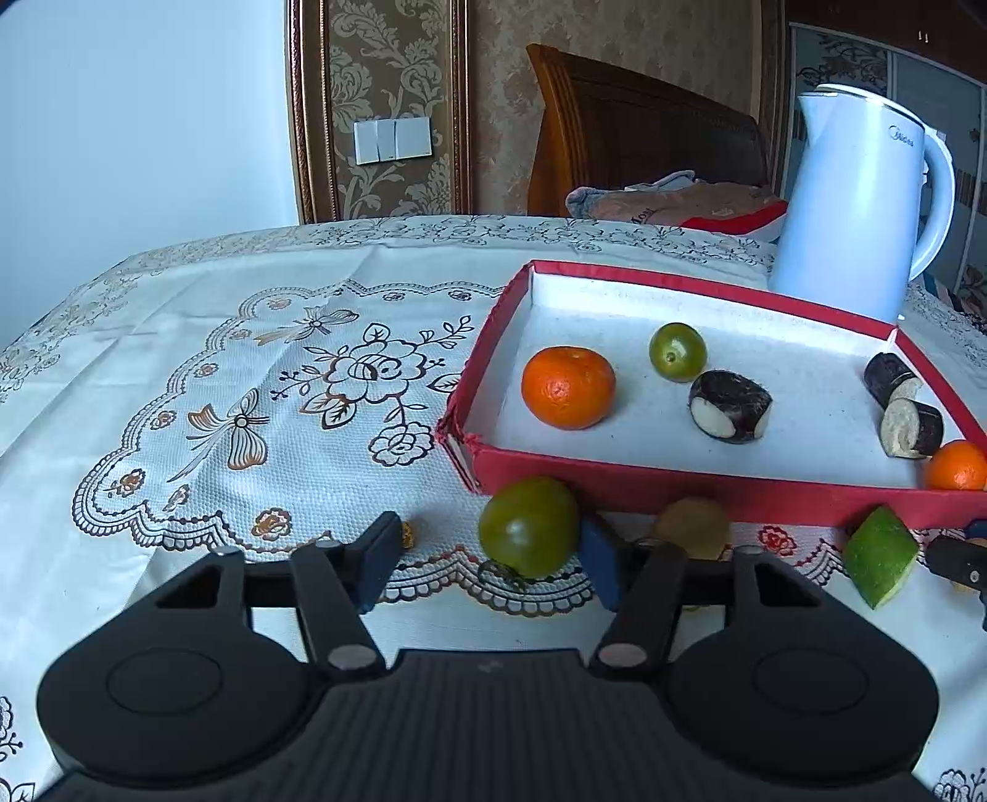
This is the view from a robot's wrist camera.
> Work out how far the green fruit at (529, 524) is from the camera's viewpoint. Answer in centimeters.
About 14.2 centimeters from the camera.
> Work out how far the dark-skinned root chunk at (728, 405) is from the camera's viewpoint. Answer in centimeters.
About 19.5 centimeters from the camera.
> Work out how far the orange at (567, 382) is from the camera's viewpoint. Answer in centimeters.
About 20.0 centimeters from the camera.
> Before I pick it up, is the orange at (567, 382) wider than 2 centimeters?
Yes.
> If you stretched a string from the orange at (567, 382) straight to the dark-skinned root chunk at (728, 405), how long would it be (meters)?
Close to 0.078 meters.
